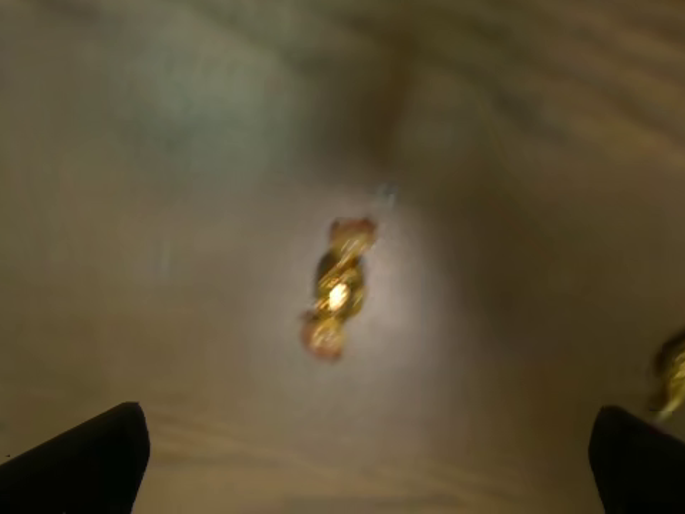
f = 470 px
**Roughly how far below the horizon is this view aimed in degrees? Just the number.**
71

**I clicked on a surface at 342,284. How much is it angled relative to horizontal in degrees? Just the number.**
1

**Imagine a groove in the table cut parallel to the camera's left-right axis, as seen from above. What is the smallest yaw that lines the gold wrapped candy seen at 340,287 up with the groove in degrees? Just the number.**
76

